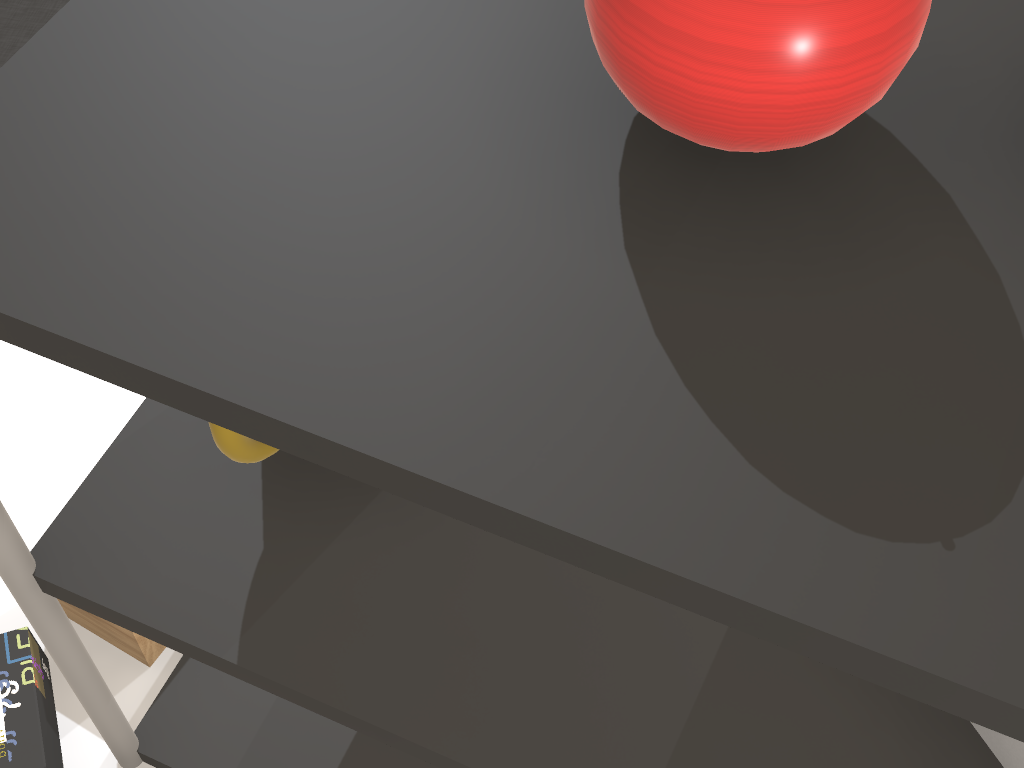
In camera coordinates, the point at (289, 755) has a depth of 575 mm.
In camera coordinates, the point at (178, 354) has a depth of 296 mm.
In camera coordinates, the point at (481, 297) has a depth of 307 mm.
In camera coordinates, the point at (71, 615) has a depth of 620 mm.
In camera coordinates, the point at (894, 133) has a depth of 342 mm.
